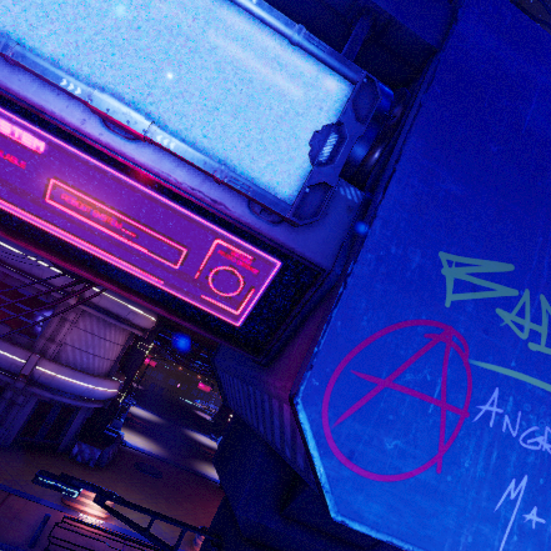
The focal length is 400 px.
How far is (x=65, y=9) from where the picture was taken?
130 inches

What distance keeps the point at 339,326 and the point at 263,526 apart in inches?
163

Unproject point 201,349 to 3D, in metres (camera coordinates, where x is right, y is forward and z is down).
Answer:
(-6.36, 34.95, 6.43)

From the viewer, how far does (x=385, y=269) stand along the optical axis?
383cm

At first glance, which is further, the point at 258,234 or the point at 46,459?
the point at 46,459

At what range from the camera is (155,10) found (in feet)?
11.3

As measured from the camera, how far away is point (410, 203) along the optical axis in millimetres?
4021

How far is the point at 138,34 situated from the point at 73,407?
24.4 m

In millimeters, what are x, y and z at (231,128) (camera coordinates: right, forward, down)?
(-384, 3576, -1311)

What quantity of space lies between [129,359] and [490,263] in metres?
29.6

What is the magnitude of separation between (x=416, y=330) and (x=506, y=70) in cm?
336

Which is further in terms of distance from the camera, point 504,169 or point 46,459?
point 46,459

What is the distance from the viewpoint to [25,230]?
13.8 feet

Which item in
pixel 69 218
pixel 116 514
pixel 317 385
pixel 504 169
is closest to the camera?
pixel 317 385

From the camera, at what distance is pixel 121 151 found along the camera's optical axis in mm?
3607

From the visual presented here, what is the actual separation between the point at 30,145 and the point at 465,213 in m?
4.32

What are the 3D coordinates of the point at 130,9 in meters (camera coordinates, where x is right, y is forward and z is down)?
(-1.21, 3.40, -2.24)

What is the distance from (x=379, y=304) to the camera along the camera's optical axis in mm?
3758

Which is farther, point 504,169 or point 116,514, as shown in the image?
point 116,514

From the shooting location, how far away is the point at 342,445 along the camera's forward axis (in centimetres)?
346

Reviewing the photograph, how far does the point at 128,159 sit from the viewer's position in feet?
11.9

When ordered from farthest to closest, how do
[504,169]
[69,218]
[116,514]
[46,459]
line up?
[46,459] → [116,514] → [504,169] → [69,218]

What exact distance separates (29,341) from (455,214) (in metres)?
23.1
